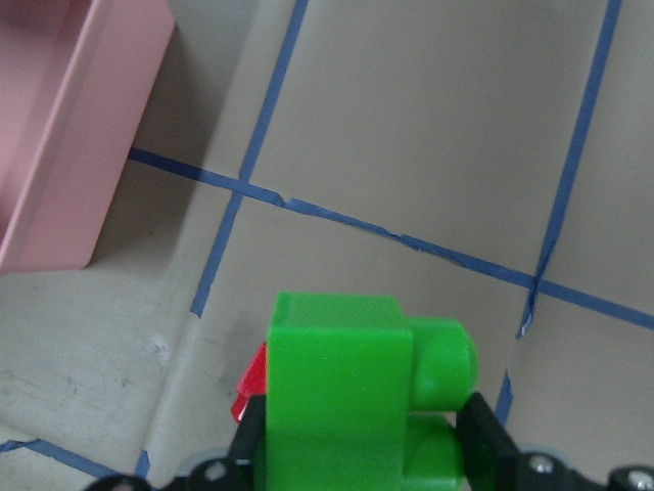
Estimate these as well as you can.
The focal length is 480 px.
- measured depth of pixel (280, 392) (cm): 12
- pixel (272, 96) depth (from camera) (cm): 38
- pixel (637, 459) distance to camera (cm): 33
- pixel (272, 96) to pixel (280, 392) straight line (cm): 30
